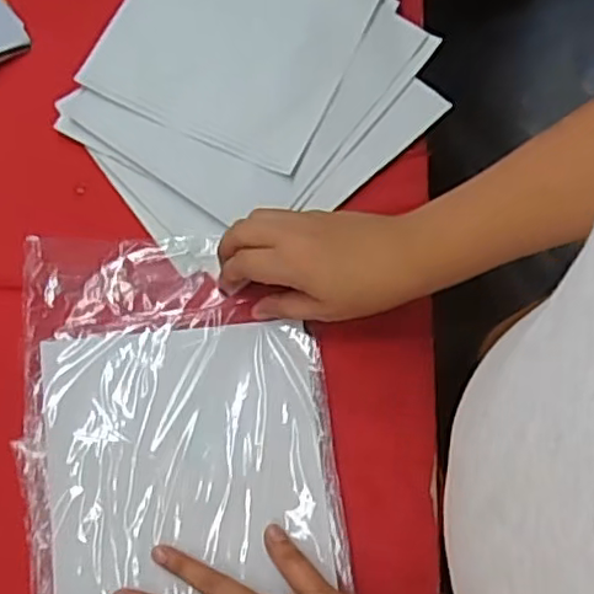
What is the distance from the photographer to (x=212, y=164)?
62.8cm

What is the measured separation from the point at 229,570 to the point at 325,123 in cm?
38.1

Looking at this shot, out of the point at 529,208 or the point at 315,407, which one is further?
the point at 315,407

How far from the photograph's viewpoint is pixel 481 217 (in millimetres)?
479

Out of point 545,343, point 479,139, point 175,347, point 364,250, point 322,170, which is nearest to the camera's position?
point 545,343

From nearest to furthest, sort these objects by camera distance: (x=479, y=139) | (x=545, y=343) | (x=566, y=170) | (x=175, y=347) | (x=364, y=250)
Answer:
(x=545, y=343), (x=566, y=170), (x=364, y=250), (x=175, y=347), (x=479, y=139)

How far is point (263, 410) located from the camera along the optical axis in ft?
1.835

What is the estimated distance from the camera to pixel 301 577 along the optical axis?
0.490 metres

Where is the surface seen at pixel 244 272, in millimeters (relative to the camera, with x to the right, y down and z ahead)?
(-40, -17, 553)

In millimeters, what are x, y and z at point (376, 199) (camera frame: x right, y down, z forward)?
(68, -80, 634)

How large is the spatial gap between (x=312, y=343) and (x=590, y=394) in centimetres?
32.7

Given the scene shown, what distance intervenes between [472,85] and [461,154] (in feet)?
0.484

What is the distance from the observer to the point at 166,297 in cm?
59.1

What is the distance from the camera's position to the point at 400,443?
1.816 ft

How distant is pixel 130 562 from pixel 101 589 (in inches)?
1.09

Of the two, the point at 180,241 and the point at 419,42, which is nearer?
the point at 180,241

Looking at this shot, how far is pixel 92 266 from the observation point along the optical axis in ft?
1.932

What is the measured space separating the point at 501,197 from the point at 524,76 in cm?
100.2

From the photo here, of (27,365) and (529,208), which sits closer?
(529,208)

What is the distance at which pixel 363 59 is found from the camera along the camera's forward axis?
0.675 m

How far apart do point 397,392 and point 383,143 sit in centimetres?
22.2

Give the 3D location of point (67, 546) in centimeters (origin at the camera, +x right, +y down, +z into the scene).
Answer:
(-16.8, 18.3, 51.4)

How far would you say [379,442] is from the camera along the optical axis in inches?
21.78
